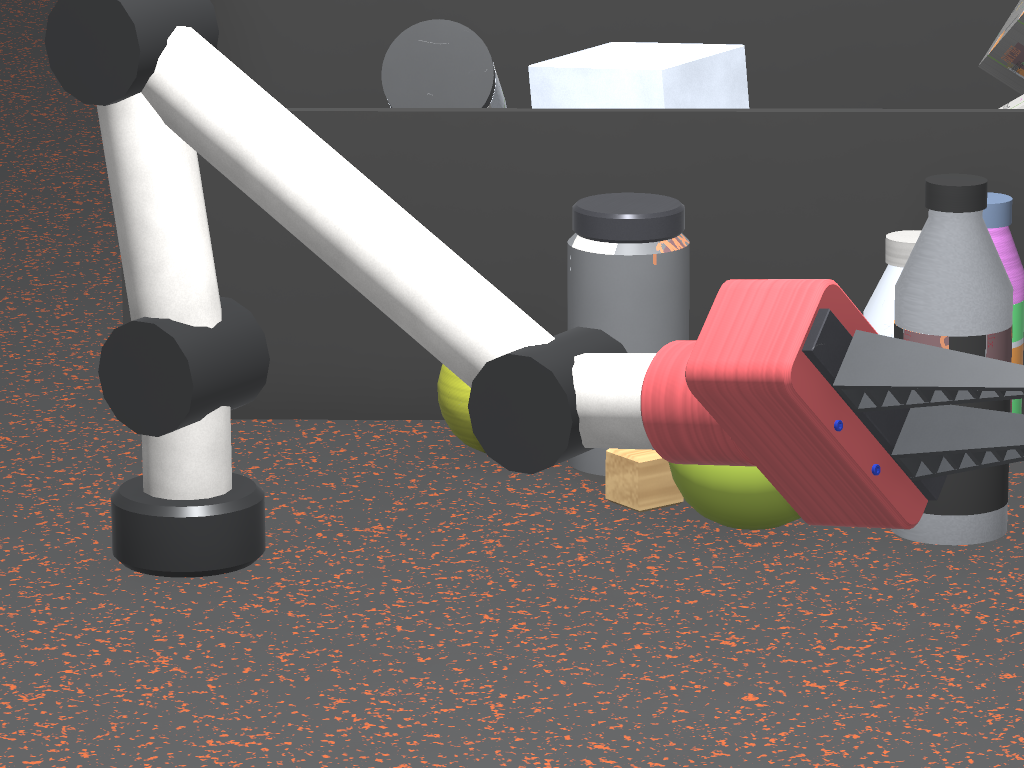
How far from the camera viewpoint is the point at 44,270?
8.577 feet

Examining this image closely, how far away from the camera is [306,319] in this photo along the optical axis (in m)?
2.247

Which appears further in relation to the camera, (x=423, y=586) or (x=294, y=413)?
(x=294, y=413)

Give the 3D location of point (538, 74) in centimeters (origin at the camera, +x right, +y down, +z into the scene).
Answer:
(1.5, -17.8, 240.0)

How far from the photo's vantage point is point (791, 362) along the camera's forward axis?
1.758 meters

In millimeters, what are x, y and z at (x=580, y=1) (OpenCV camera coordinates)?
(43, -238, 2593)

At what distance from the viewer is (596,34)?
8.523 feet

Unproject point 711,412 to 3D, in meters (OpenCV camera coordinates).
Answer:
(0.086, 0.012, 1.802)

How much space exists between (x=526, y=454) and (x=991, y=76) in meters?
0.790

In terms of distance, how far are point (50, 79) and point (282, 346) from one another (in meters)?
1.061

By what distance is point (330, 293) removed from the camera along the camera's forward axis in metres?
2.243

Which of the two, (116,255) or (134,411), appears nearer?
(134,411)

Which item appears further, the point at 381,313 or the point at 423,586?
the point at 381,313

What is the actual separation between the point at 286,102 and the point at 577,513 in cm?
61.0

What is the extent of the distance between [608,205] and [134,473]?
0.930ft

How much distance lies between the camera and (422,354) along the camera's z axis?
7.380 feet

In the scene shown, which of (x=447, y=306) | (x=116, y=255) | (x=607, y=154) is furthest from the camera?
(x=116, y=255)

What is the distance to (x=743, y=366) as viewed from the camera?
1771 mm

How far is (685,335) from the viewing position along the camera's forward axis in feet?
6.974

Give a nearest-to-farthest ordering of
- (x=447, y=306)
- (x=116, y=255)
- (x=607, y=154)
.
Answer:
(x=447, y=306) → (x=607, y=154) → (x=116, y=255)

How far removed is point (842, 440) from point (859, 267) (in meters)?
0.454

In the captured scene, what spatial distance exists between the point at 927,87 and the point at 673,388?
0.804 meters

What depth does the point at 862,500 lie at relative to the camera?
1817mm
